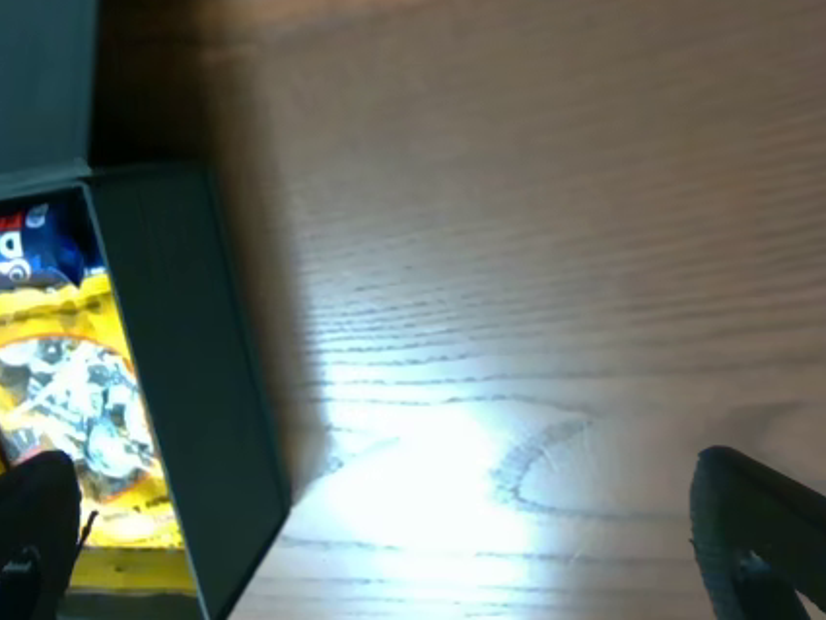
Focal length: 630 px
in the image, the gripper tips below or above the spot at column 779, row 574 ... above
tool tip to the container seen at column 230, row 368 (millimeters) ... 196
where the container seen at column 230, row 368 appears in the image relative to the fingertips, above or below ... above
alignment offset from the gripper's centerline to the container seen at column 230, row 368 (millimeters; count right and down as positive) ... [-66, 85]
